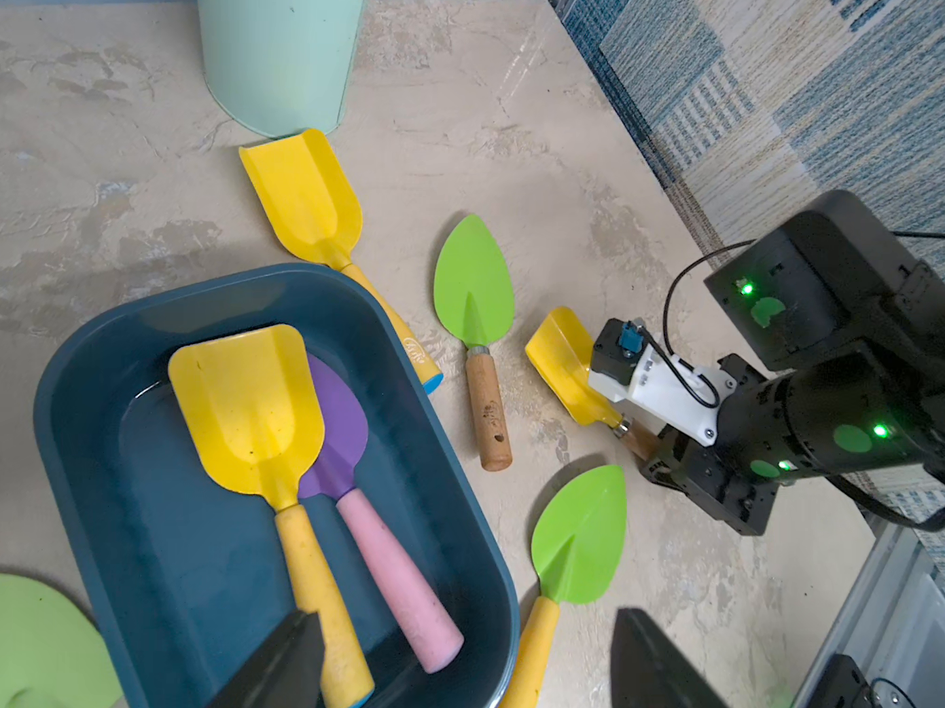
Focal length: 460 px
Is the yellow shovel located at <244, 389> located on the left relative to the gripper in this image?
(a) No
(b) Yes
b
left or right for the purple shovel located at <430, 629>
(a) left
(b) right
a
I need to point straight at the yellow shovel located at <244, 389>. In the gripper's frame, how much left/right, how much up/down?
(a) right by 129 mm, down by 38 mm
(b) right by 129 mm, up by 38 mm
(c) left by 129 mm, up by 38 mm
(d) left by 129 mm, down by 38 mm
d
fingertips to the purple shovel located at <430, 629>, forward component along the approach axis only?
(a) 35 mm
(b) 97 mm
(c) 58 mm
b
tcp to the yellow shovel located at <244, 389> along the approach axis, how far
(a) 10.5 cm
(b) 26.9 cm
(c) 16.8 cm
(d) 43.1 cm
c
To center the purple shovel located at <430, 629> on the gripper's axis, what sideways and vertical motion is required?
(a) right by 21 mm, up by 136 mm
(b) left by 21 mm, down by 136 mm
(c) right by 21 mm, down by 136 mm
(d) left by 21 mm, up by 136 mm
b
